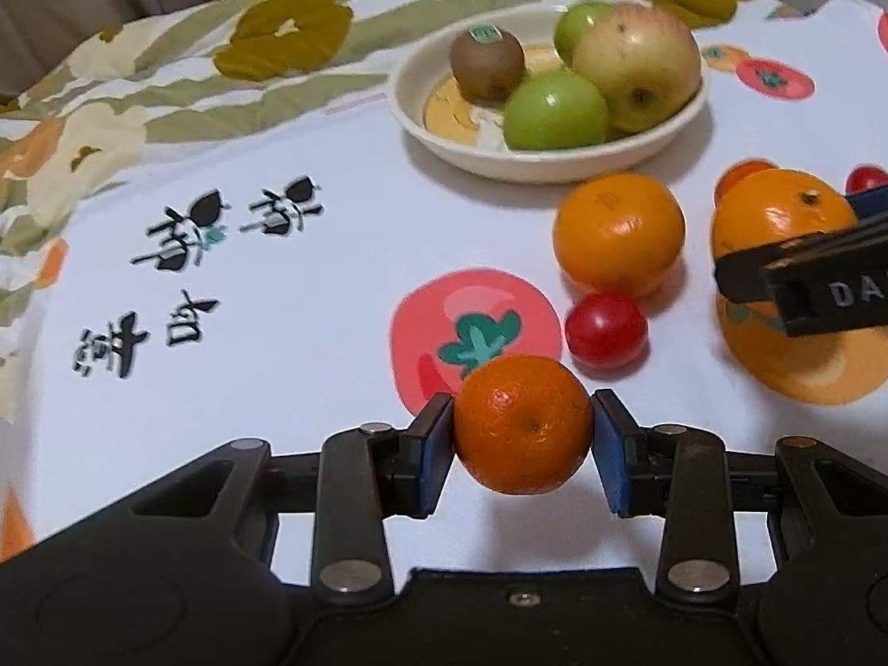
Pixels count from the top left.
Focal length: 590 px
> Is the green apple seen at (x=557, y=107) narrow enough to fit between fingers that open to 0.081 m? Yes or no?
yes
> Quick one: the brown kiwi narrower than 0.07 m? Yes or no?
yes
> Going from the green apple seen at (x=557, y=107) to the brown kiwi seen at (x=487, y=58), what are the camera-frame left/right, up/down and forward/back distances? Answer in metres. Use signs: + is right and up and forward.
-0.040, 0.052, 0.066
